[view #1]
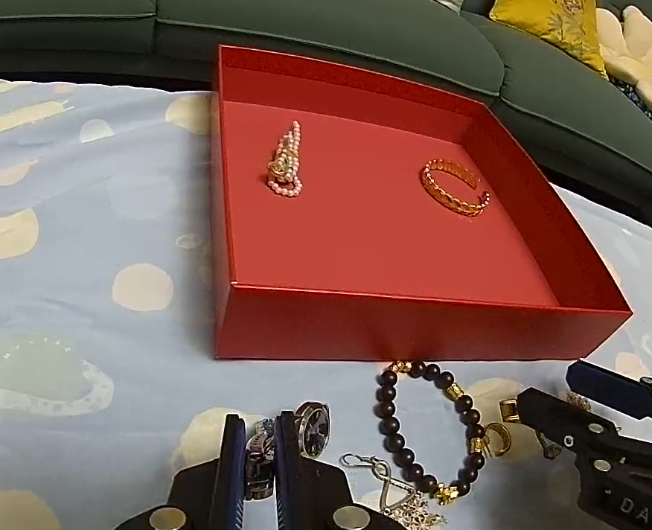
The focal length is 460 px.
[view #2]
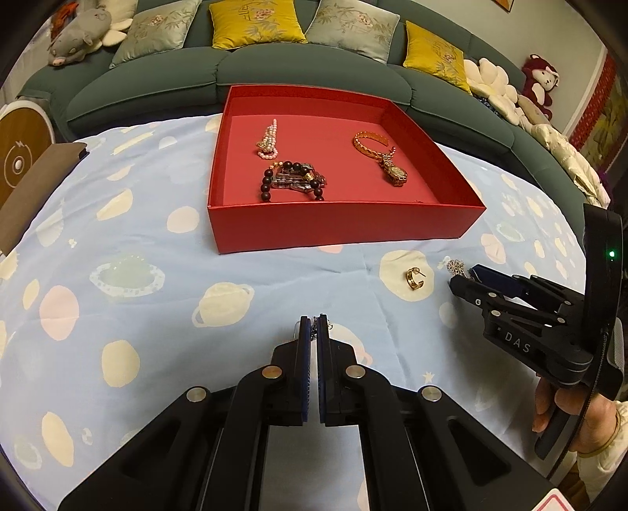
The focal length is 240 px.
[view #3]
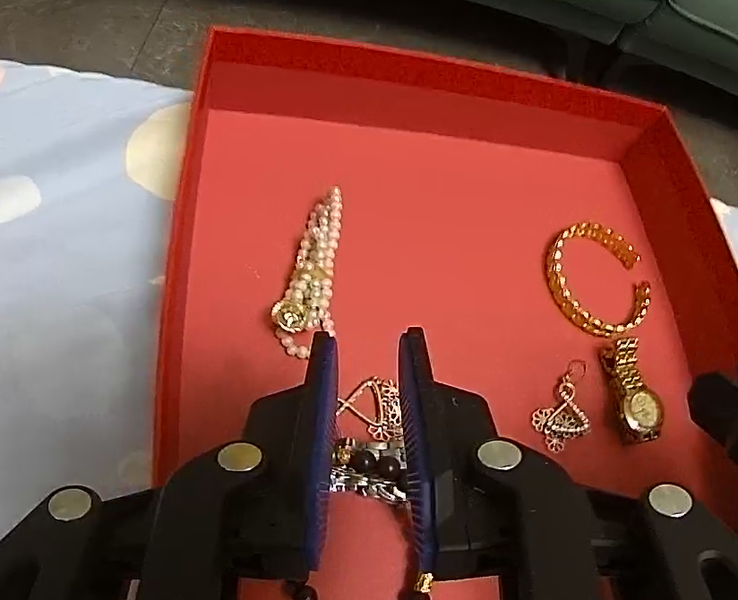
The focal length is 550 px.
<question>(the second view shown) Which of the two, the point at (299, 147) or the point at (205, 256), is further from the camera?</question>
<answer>The point at (299, 147)</answer>
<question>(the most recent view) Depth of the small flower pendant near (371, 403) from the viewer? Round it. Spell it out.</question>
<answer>Twenty centimetres</answer>
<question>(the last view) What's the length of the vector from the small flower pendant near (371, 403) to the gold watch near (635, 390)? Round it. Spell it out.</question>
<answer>Twelve centimetres</answer>
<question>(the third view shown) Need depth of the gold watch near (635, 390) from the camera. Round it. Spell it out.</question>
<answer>Twenty-two centimetres</answer>
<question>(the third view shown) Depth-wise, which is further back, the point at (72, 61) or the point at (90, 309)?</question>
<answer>The point at (72, 61)</answer>
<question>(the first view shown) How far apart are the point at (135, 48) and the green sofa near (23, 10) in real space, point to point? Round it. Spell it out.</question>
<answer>Twenty-four centimetres</answer>
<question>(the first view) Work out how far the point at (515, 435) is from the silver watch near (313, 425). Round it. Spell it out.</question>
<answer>Twelve centimetres</answer>
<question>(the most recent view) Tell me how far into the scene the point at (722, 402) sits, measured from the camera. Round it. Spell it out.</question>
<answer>Fourteen centimetres</answer>
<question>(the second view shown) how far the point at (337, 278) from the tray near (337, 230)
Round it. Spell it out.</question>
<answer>Four centimetres</answer>
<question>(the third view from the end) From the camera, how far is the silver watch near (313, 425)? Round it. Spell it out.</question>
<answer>Seventeen centimetres</answer>
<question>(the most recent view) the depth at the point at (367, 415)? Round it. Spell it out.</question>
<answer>Twenty centimetres</answer>
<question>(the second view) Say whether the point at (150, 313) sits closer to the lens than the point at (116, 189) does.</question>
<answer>Yes</answer>
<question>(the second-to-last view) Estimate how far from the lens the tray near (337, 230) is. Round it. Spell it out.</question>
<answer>Eighteen centimetres</answer>
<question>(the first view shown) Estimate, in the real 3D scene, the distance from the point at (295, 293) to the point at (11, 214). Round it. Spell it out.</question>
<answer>Seventeen centimetres</answer>
